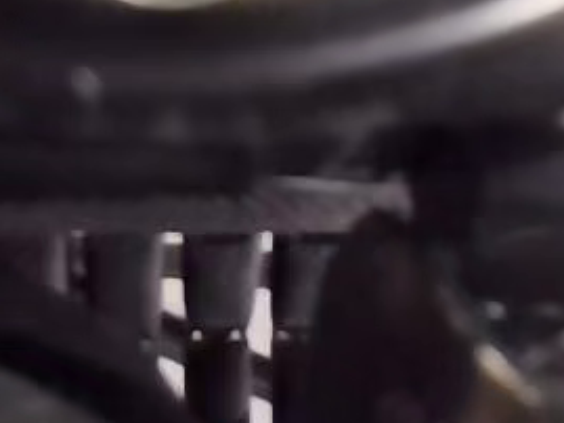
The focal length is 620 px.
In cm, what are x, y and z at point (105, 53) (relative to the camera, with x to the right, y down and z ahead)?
(-1.4, -1.2, 5.1)

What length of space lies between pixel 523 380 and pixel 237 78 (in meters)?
0.031

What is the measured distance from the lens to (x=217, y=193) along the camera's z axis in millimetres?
64

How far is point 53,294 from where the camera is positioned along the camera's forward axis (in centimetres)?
8.3

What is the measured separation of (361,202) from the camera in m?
0.067

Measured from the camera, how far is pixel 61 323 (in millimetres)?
80

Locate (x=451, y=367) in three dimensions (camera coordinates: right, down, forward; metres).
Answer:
(0.013, 0.012, 0.049)

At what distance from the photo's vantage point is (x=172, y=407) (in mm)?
84

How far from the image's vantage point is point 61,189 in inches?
2.39

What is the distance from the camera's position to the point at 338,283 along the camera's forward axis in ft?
0.203

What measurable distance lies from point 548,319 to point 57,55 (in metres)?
0.044

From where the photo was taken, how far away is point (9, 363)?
6.8cm

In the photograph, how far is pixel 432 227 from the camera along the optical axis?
58 millimetres

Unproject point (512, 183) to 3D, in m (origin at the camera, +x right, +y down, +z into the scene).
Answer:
(0.019, -0.002, 0.057)

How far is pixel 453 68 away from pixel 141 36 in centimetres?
2.4
